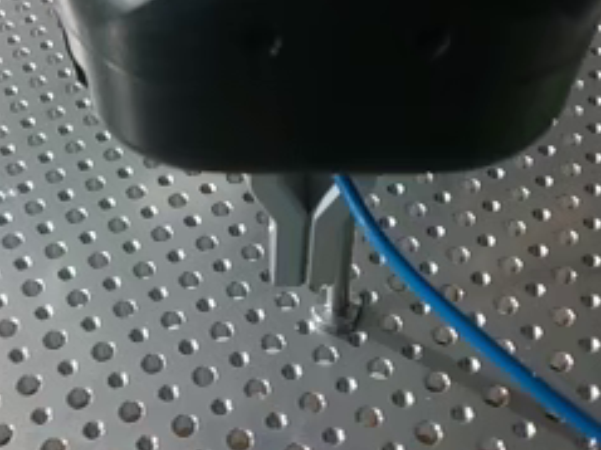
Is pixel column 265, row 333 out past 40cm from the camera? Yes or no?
No.

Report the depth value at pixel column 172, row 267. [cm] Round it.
Approximately 31cm.

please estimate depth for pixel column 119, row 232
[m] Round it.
Approximately 0.32m.

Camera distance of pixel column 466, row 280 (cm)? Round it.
Approximately 30cm.

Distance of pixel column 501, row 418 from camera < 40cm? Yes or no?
Yes.

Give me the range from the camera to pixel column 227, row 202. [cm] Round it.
Approximately 33cm.

